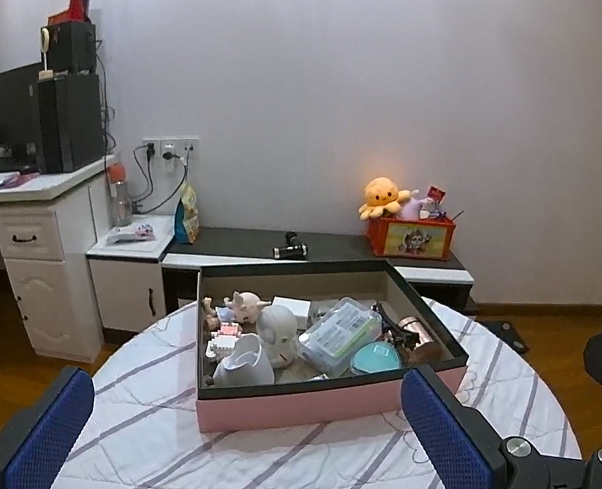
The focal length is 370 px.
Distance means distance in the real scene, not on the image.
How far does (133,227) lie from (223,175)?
43.4 cm

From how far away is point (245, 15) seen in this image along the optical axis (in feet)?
4.17

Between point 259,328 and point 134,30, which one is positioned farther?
point 134,30

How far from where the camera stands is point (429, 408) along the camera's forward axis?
92 millimetres

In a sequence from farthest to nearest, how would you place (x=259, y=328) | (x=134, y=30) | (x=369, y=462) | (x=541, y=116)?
(x=541, y=116) → (x=134, y=30) → (x=259, y=328) → (x=369, y=462)

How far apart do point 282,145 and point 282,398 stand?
1.29m

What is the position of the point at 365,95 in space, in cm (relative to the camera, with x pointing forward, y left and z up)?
(141.9, -27.7, 60.4)

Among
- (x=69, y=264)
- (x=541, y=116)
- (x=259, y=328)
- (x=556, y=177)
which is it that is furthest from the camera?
(x=556, y=177)

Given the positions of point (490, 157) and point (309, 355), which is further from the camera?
point (490, 157)

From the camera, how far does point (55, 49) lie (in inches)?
39.49

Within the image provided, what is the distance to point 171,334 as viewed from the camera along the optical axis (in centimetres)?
44.1

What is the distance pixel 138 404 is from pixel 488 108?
66.64 inches

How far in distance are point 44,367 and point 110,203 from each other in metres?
0.75

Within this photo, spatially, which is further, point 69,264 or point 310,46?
point 310,46

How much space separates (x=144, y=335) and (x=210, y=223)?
120.7 centimetres

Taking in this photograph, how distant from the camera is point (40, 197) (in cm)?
96.7

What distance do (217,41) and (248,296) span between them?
4.077 feet

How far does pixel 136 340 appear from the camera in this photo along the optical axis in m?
0.42

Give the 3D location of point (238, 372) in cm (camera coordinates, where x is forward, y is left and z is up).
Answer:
(32.5, 5.6, -11.8)

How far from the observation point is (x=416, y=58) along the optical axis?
1.36 metres

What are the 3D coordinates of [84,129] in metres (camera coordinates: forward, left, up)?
(1.210, 0.817, 0.459)

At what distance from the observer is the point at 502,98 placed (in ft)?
4.66

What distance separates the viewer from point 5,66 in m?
1.23
